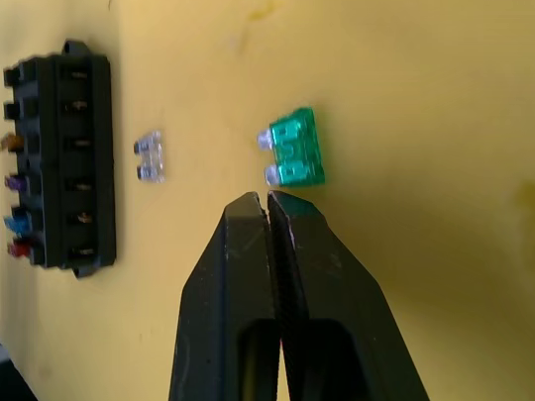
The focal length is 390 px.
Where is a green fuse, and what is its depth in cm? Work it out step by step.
Location: (294, 148)
Edges: (284, 117), (296, 186)
Span in the image = sqrt((296 - 284)^2 + (186 - 117)^2) = 70 px
Actual span: about 1.8 cm
Depth = focal length * actual span / span in the image = 390 * 1.8 / 70 = 10.0 cm
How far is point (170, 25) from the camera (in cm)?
13.3
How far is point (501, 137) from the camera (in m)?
0.069
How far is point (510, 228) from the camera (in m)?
0.070
